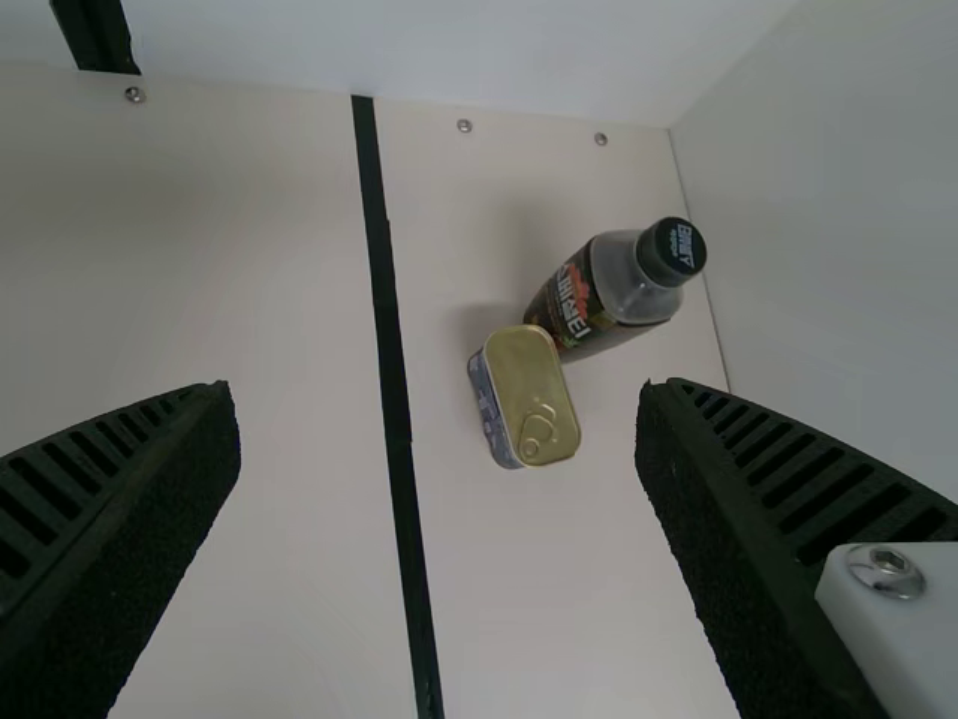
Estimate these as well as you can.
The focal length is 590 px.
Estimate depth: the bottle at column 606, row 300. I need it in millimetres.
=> around 372 mm
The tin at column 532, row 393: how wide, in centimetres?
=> around 6.6 cm
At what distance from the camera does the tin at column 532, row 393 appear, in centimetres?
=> around 41.9 cm
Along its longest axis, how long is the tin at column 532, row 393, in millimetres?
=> around 99 mm
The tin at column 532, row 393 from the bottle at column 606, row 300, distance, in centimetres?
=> around 8.8 cm
